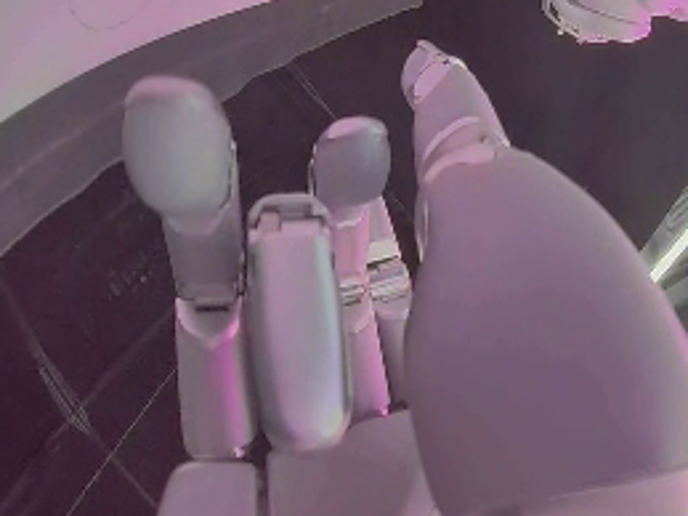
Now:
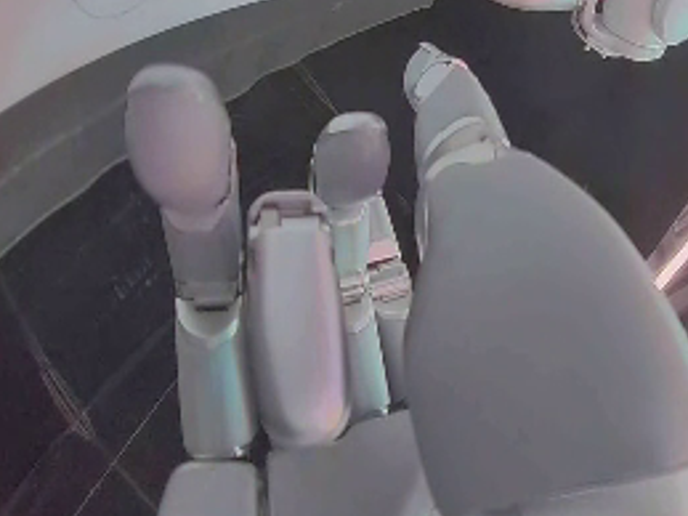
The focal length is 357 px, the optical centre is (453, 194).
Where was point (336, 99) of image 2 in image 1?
[329, 98]
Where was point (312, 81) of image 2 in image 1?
[304, 80]
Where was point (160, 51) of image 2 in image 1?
[155, 59]
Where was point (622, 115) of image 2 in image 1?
[612, 112]
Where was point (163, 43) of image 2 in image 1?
[157, 51]
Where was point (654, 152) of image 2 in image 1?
[644, 149]
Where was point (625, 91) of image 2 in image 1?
[615, 89]
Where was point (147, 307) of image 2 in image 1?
[142, 302]
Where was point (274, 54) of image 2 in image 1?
[264, 56]
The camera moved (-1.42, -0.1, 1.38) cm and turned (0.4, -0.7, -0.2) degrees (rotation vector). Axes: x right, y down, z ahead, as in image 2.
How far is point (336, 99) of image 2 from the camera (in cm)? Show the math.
Same point in image 1: (329, 98)
Lens distortion: too large to triangulate
Depth by eye ≈ 83.6 cm
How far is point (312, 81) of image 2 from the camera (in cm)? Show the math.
Same point in image 1: (304, 80)
Lens distortion: too large to triangulate
Depth by eye ≈ 78.4 cm
